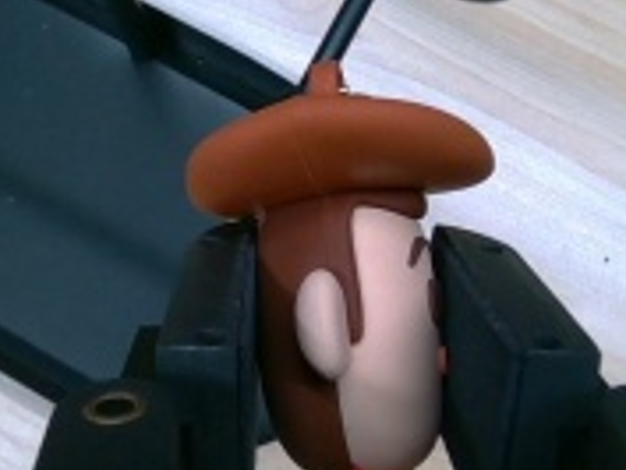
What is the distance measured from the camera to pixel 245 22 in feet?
1.108

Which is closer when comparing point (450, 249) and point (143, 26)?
point (450, 249)

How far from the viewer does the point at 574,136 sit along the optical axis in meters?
0.335

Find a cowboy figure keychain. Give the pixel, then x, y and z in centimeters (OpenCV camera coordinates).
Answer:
(366,351), at (0.6, 1.3, 8.7)

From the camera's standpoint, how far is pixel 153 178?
0.326 m

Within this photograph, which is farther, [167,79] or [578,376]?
[167,79]

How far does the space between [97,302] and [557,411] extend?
268mm

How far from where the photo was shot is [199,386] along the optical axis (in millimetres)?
75

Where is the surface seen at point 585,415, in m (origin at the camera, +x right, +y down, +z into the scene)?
(0.026, 0.017, 0.075)

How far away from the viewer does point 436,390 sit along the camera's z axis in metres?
0.091

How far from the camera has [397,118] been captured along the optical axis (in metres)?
0.086

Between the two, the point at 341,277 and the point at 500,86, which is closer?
the point at 341,277

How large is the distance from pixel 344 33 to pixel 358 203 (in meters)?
0.064

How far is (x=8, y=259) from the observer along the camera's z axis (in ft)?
1.046

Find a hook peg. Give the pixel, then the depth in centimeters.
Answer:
(355, 1), 14.6 centimeters

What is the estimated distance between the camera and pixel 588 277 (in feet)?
1.067

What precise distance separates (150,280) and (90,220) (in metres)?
0.037

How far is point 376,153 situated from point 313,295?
17mm

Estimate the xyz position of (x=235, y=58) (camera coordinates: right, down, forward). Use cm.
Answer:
(-3.3, -7.4, 32.5)
